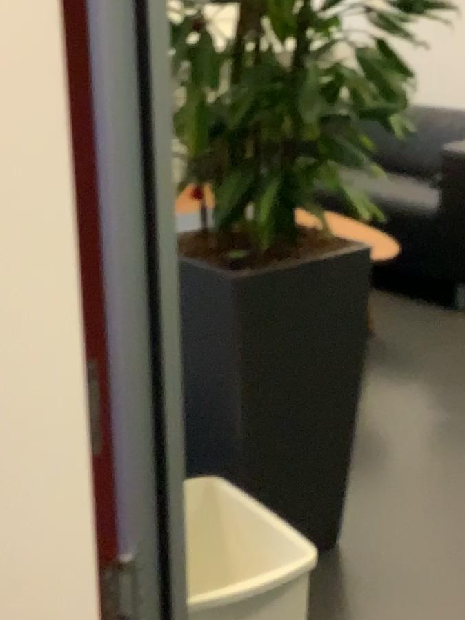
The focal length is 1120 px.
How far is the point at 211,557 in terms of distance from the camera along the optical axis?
6.77ft

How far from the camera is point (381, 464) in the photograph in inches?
123

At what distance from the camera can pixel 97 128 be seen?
151 cm

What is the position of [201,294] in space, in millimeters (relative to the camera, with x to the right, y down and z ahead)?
(-63, -33, 2236)

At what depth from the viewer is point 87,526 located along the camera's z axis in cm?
165

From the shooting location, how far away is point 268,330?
234cm

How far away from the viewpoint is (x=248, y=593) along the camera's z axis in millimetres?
1989

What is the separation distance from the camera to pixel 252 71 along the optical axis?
2274mm

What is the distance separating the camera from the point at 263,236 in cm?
237

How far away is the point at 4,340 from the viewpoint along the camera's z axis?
162 cm
